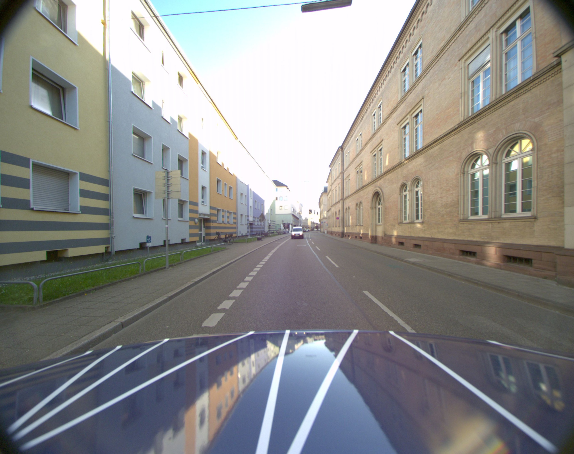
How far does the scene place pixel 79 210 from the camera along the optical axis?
264 inches

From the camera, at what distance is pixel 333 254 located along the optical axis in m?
12.4

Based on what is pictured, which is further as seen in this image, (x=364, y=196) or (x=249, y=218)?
(x=249, y=218)

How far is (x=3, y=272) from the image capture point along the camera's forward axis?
198 inches

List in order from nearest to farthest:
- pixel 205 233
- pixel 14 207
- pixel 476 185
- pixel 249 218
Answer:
pixel 14 207
pixel 476 185
pixel 205 233
pixel 249 218

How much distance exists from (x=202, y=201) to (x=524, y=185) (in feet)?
57.0

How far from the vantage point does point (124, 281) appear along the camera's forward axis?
5.76 meters

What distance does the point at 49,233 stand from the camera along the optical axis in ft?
19.3

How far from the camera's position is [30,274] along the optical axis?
5.56 m

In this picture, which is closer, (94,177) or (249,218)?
(94,177)

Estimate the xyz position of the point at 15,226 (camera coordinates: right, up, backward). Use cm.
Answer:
(-697, 7, -516)

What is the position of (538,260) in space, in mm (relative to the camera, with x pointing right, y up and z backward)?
(7273, -908, -5856)

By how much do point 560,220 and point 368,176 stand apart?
15714mm

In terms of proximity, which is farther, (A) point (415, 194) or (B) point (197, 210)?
(B) point (197, 210)

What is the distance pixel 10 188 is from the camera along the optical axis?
5032 mm

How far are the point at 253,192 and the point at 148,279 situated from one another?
26112mm

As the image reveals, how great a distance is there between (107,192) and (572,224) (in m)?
14.1

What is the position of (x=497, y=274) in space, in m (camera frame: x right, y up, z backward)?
(7.17, -1.53, -6.89)

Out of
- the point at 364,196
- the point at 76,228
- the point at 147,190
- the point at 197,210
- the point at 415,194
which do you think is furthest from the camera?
the point at 364,196

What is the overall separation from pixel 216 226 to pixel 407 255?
14.8 metres

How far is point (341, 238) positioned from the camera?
2915 cm

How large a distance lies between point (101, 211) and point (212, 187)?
10.2m

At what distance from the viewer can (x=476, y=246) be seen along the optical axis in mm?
7901
